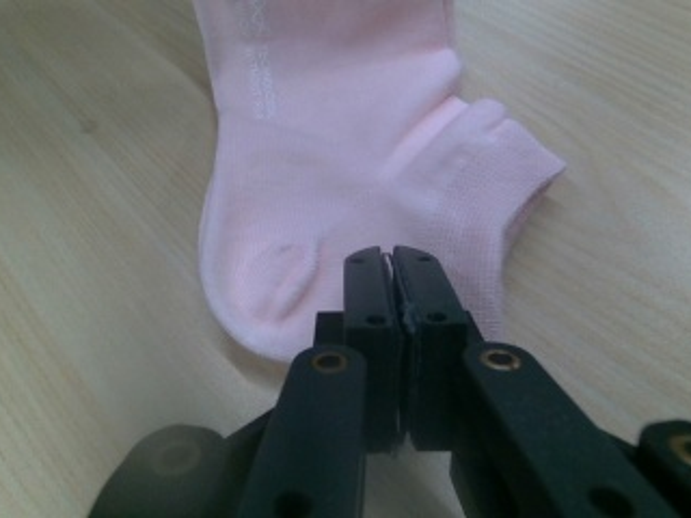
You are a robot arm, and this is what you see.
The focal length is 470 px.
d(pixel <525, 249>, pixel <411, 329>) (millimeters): 65
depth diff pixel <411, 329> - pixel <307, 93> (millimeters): -85
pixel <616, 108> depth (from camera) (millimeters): 156
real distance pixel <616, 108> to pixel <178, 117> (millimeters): 147
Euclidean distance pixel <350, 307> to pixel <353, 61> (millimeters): 115
